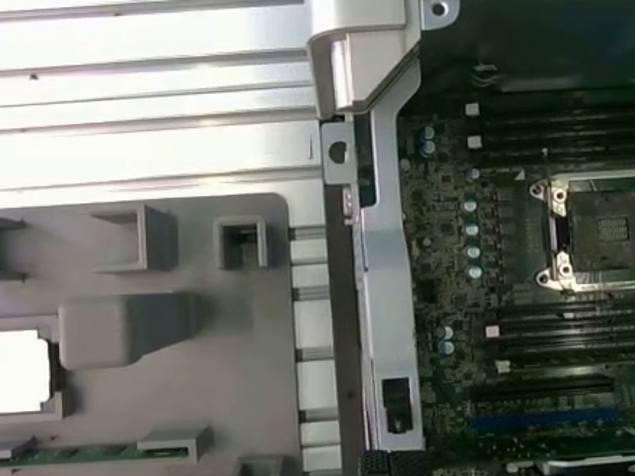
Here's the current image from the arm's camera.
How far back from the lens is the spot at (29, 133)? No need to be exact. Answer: 0.39 m
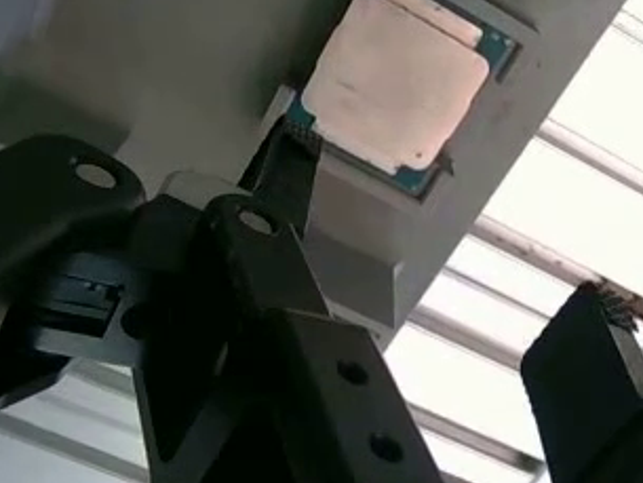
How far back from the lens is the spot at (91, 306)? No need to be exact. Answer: 0.11 m
